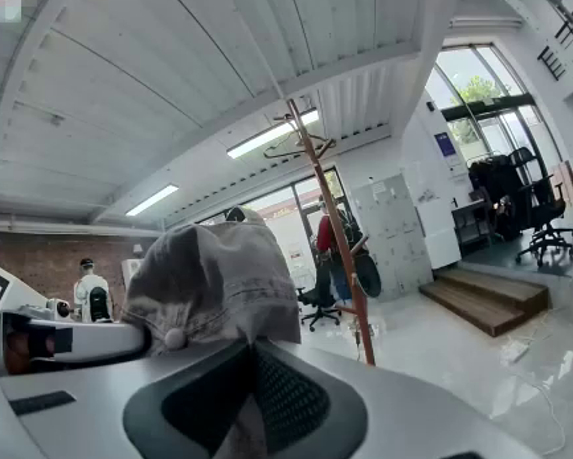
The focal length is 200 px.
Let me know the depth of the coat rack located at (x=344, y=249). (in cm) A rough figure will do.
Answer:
73
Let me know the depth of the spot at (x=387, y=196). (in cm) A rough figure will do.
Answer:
310
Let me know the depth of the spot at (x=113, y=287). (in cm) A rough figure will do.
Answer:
300
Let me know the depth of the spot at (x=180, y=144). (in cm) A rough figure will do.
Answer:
226
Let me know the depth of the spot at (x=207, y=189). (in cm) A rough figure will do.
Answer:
398
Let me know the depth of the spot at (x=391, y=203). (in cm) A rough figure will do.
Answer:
308
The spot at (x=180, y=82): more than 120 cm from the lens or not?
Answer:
yes
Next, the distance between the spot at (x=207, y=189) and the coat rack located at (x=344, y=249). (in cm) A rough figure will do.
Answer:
387
